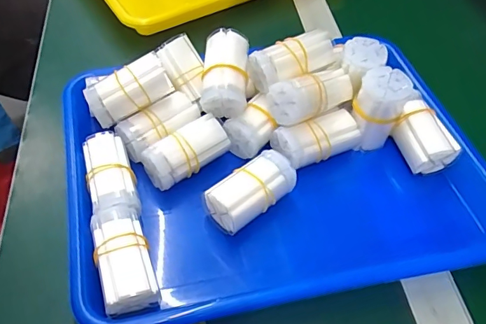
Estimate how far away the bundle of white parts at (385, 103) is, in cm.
37.5
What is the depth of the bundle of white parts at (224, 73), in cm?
38.2
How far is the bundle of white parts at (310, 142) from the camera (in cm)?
37.7
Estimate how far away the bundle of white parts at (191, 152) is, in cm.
36.8
